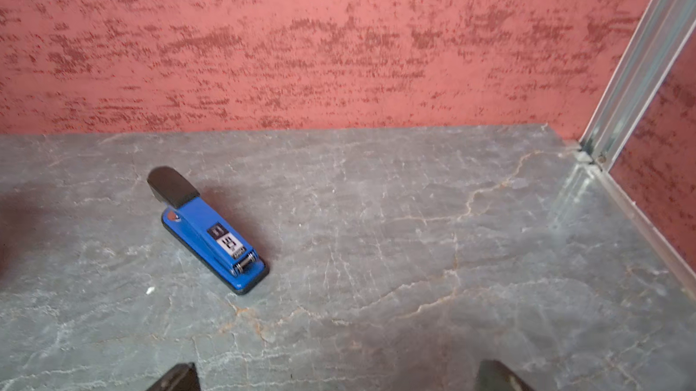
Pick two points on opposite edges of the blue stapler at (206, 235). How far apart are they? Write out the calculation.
True size ~ 15.1 cm
Endpoints: (148, 175), (255, 285)
Apparent size = sqrt((255 - 148)**2 + (285 - 175)**2) = 153 px
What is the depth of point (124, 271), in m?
0.29
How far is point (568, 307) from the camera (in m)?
0.23
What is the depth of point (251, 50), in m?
0.41
